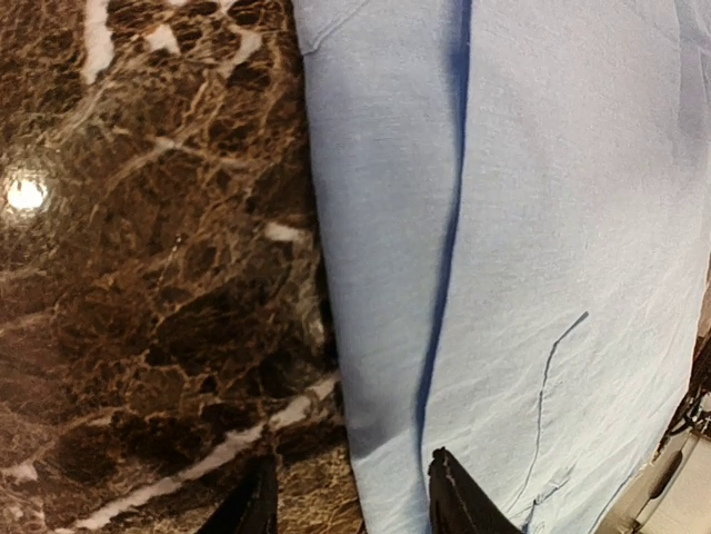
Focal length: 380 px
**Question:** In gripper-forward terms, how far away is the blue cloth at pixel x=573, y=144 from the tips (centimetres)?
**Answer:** 4.8 centimetres

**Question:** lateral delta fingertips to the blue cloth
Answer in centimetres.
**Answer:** right: 7.0 centimetres

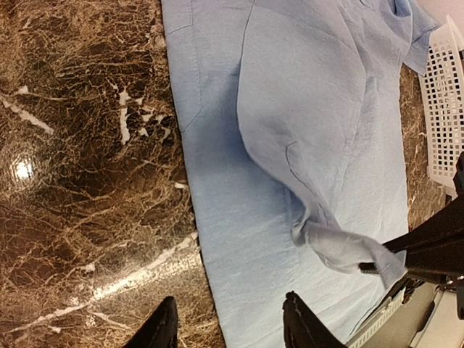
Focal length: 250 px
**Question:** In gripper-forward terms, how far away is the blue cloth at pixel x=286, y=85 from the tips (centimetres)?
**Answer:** 16.7 centimetres

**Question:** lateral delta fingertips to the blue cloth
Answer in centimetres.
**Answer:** right: 5.2 centimetres

